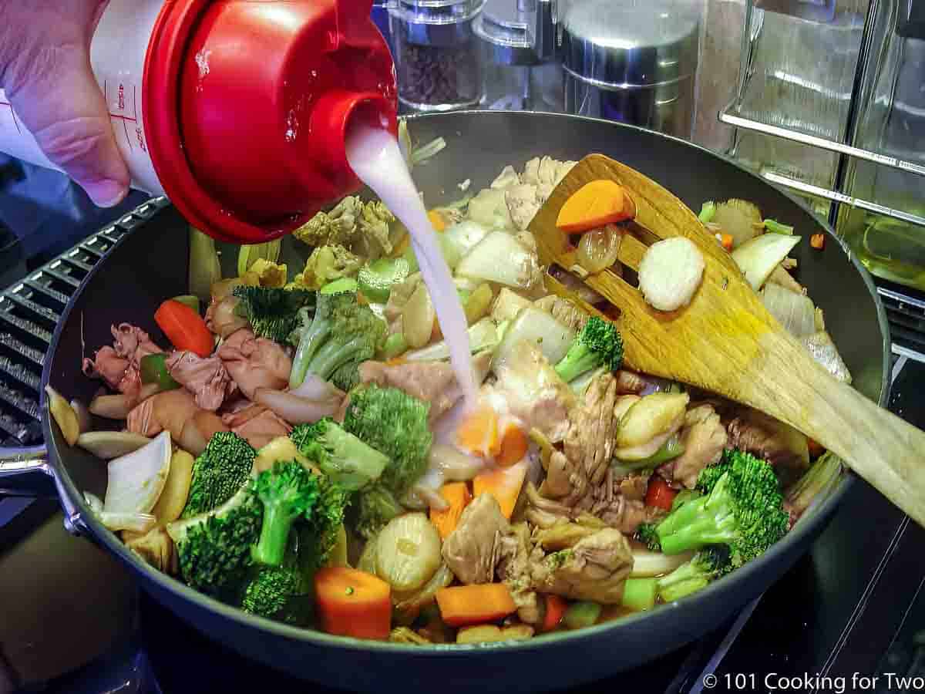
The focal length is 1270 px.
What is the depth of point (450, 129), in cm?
55.3
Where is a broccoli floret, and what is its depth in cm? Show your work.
Pixel: (729, 510)
Edges: (661, 545), (778, 486)
Apparent size = √((778 - 661)² + (545 - 486)²) = 131 px
Actual size ≈ 4.2 cm
Depth = focal length × actual size / apparent size = 1270 × 4.2 / 131 = 40.7 cm
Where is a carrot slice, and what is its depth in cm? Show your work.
Pixel: (475, 603)
Edges: (438, 606), (512, 601)
Apparent size = √((512 - 438)² + (606 - 601)²) = 74 px
Actual size ≈ 2.3 cm
Depth = focal length × actual size / apparent size = 1270 × 2.3 / 74 = 39.5 cm
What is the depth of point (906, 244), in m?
0.506
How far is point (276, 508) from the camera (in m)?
0.377
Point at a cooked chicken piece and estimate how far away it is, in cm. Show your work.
Pixel: (425, 379)
Edges: (360, 378), (484, 379)
Apparent size = √((484 - 360)² + (379 - 378)²) = 124 px
Actual size ≈ 4.3 cm
Depth = focal length × actual size / apparent size = 1270 × 4.3 / 124 = 44.0 cm
